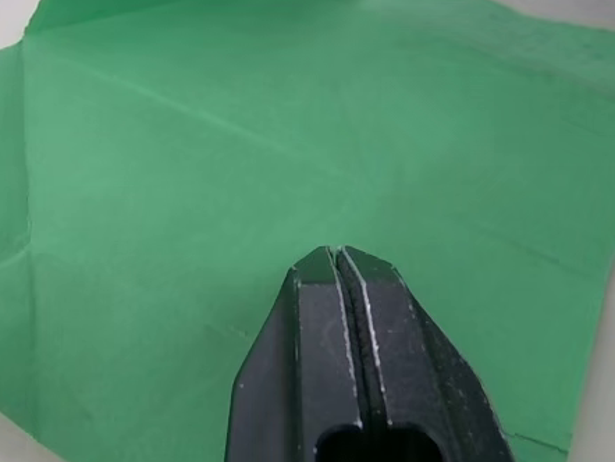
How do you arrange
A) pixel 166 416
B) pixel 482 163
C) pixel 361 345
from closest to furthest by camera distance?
pixel 361 345, pixel 166 416, pixel 482 163

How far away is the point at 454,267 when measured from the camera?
0.11 meters

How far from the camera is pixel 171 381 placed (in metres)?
0.09

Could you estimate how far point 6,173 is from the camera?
11.7 centimetres

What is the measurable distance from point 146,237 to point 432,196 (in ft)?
0.20

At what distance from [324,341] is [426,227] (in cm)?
5.5

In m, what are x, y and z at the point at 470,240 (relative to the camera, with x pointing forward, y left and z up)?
(0.112, -0.033, -0.002)

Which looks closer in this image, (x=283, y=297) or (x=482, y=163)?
(x=283, y=297)

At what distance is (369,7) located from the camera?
0.16 metres

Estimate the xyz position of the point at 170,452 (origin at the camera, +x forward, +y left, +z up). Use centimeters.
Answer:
(8.9, 2.3, -3.6)

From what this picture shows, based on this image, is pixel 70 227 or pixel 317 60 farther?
pixel 317 60

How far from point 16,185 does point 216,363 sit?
0.06 m

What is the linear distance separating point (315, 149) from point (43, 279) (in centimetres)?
6.2

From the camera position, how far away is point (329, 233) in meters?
0.11

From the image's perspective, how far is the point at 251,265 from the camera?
4.18 inches

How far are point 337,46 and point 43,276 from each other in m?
0.09

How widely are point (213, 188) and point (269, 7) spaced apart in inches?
2.82

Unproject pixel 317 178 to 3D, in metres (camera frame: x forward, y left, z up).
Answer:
(0.118, -0.002, 0.011)

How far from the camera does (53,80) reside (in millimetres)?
135

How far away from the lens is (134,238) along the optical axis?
109mm

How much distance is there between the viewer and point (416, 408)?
0.06 metres

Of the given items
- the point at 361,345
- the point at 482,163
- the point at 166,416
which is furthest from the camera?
the point at 482,163
